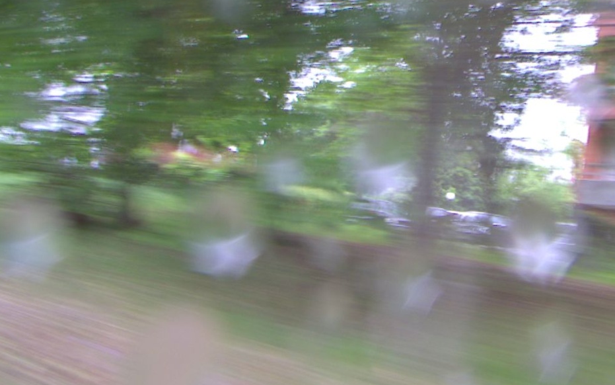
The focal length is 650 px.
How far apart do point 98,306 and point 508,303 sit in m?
3.94

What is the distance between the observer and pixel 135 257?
8606 mm

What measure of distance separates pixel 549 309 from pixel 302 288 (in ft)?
8.54

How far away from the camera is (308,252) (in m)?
9.46

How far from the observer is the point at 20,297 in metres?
6.37

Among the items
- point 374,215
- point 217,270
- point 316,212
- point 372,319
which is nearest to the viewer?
point 316,212

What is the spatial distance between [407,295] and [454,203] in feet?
10.2

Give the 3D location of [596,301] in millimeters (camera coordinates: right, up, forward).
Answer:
(3314, -1197, 7032)

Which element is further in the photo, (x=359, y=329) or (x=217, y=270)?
(x=217, y=270)

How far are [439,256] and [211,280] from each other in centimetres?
375

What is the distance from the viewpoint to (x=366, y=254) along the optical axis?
992 cm

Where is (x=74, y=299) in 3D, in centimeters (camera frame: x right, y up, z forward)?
(-206, -94, 628)

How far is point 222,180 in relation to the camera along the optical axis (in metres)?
21.5

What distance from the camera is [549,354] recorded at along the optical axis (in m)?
4.73

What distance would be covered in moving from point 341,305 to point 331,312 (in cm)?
30

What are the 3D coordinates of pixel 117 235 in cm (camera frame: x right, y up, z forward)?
(-271, -61, 1015)

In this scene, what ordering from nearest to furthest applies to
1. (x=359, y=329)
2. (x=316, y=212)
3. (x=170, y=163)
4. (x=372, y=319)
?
(x=316, y=212) → (x=359, y=329) → (x=372, y=319) → (x=170, y=163)

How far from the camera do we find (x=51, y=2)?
726cm

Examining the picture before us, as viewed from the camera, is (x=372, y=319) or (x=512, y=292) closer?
(x=372, y=319)

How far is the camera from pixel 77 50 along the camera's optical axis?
20.9ft

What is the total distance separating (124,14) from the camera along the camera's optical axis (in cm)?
599

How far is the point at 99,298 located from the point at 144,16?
2434mm

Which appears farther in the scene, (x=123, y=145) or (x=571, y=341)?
(x=123, y=145)
